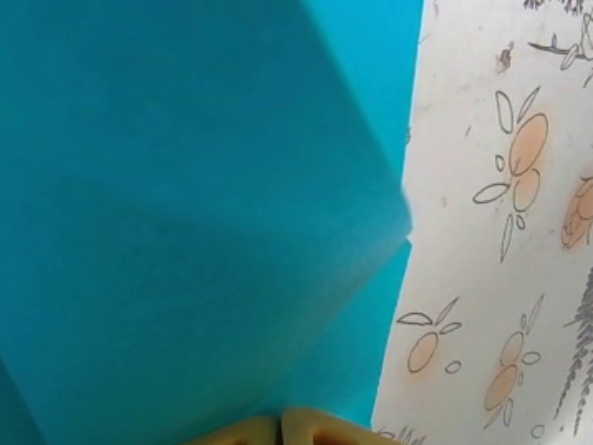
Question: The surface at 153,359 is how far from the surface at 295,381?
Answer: about 28 mm

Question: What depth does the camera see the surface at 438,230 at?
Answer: about 108 mm

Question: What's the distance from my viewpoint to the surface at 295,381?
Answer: about 94 mm

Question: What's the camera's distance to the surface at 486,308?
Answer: about 132 mm

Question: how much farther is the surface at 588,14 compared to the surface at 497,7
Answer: about 22 mm

